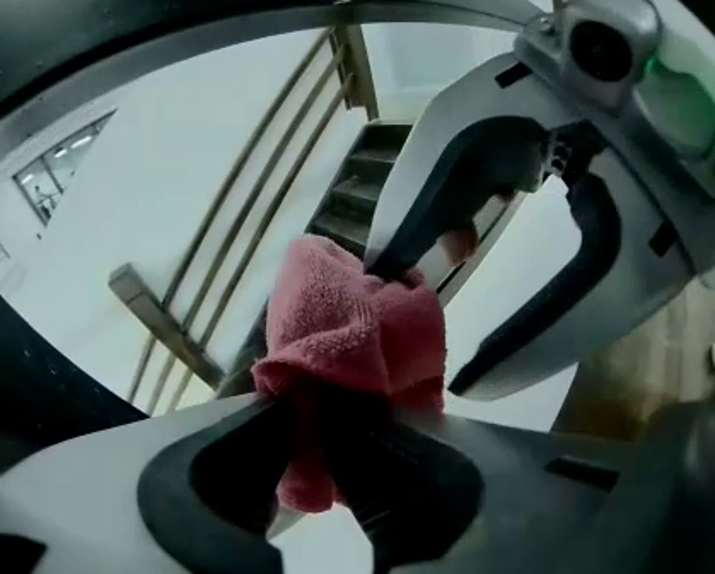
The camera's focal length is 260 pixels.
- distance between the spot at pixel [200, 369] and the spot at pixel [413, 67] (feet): 14
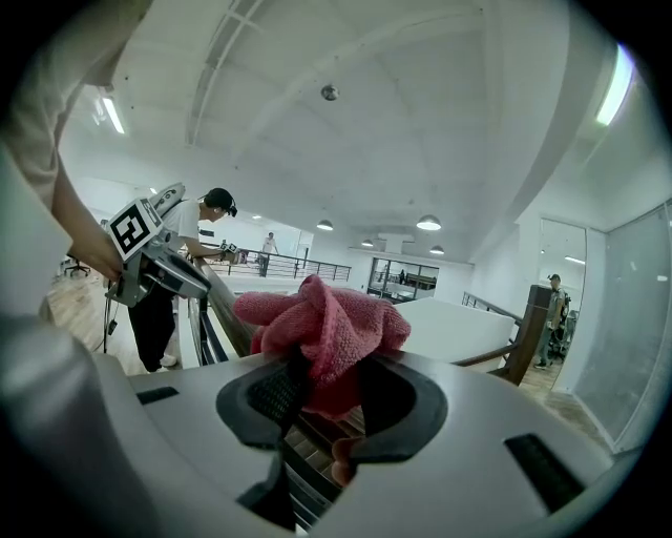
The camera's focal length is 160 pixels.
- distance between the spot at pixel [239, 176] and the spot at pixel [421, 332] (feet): 19
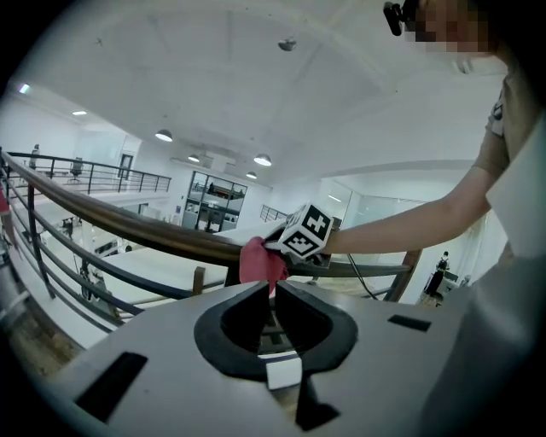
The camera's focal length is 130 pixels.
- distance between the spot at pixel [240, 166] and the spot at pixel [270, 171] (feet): 6
